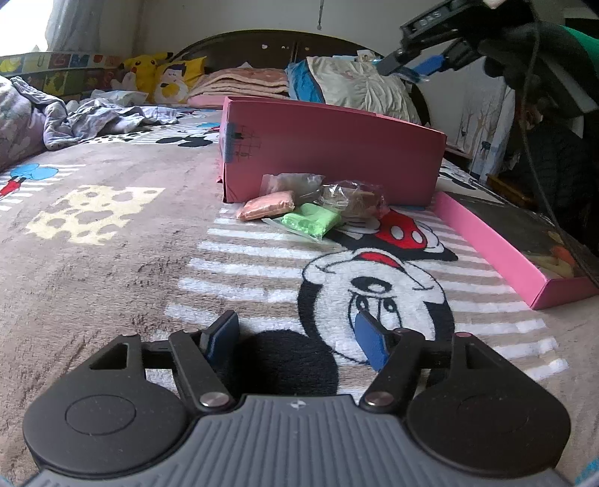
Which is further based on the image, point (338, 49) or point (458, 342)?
point (338, 49)

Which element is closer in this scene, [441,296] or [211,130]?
[441,296]

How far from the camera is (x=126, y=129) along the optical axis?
2.030ft

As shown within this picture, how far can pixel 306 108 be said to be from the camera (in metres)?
0.25

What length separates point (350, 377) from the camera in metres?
0.13

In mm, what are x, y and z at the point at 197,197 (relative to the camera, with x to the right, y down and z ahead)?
(-106, -55, 283)

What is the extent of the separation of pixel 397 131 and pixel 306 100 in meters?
1.02

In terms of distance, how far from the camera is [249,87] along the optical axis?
1.24m

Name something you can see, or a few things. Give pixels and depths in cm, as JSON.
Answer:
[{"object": "pink box lid", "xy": [498, 240], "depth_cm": 22.8}, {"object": "green packet", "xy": [311, 221], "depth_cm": 23.4}, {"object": "orange packet", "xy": [268, 205], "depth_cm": 24.5}]

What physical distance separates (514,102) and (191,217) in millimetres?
1956

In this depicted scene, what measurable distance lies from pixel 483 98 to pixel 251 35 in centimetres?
159.1

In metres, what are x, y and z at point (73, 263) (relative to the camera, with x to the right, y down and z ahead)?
(-0.170, 0.010, 0.163)

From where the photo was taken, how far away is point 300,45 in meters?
1.46

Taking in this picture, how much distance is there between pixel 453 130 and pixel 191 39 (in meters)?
2.00

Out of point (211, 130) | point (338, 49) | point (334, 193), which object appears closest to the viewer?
point (334, 193)

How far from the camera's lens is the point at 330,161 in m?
0.28

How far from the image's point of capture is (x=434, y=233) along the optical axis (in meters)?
0.28

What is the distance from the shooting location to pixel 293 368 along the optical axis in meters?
0.13
